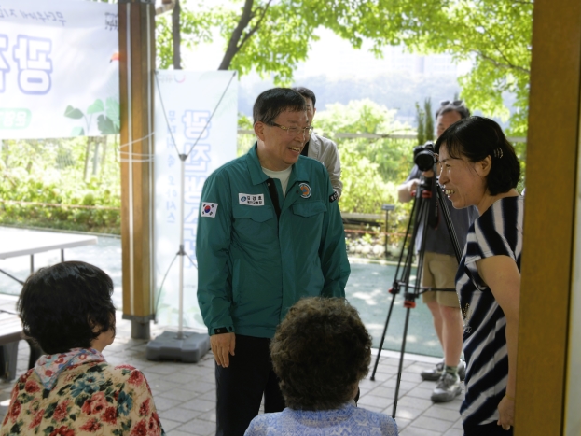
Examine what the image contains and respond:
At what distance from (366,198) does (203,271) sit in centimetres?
709

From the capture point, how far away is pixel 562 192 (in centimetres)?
130

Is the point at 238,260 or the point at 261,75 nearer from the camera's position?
the point at 238,260

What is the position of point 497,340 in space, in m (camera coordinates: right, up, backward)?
(0.55, -0.32, -1.85)

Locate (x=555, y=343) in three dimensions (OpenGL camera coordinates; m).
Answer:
(0.50, -0.24, -1.33)

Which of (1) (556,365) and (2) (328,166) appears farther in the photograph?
(2) (328,166)

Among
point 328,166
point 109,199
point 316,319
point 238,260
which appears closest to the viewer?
point 316,319

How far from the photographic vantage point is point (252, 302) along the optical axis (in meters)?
2.53

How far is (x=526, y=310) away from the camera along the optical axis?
1.34 meters

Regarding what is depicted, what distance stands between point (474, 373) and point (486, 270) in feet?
1.03

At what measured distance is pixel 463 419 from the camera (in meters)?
1.95

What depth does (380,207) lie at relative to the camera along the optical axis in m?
9.29

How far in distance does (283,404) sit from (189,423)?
4.97 ft

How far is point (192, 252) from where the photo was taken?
207 inches

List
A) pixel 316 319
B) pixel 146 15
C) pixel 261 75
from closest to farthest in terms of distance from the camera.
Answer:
pixel 316 319 → pixel 146 15 → pixel 261 75

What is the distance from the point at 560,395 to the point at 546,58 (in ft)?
2.09

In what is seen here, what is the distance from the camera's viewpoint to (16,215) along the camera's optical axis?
11.8m

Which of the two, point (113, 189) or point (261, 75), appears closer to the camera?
point (261, 75)

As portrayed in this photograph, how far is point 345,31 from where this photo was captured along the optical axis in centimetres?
911

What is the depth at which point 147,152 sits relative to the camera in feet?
17.4

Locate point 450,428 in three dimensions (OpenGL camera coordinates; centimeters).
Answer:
(90, -117, -391)

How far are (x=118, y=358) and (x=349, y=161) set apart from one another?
4846 mm

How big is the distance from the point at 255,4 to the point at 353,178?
101 inches
